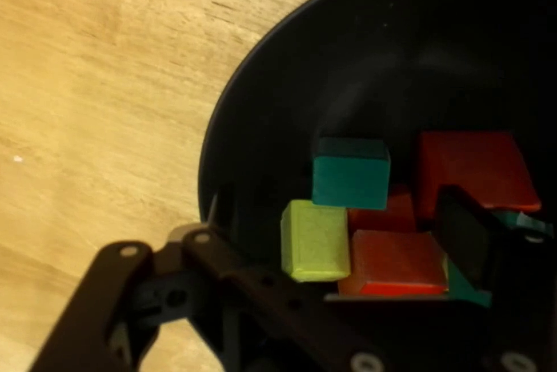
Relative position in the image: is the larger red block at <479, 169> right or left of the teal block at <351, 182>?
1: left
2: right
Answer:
2
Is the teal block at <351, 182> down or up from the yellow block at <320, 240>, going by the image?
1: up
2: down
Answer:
1
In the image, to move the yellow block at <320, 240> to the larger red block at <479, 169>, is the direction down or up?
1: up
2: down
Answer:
1
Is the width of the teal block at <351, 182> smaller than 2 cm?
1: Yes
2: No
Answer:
2
